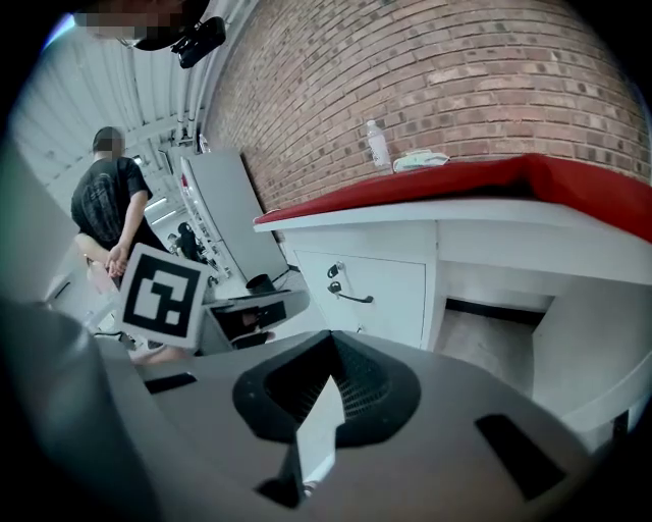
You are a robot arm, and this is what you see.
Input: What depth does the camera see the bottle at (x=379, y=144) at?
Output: approximately 48.5 cm
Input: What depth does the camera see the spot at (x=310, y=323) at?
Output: approximately 99.3 cm
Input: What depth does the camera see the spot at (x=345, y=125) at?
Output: approximately 61.6 cm
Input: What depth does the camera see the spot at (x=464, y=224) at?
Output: approximately 12.7 cm
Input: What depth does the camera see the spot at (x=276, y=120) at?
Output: approximately 83.2 cm
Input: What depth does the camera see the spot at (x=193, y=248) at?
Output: approximately 208.3 cm
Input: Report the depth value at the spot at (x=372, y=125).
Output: approximately 46.2 cm
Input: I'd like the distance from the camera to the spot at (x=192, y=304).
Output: approximately 8.8 cm
